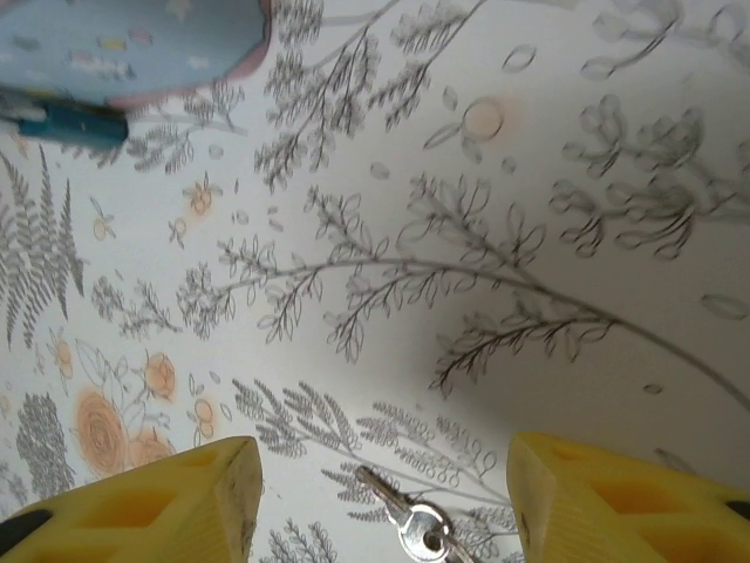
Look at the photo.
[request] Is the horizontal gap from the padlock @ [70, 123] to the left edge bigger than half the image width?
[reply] No
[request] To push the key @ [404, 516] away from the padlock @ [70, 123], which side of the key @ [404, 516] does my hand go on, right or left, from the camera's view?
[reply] Left
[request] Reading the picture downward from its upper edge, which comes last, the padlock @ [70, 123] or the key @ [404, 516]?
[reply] The key
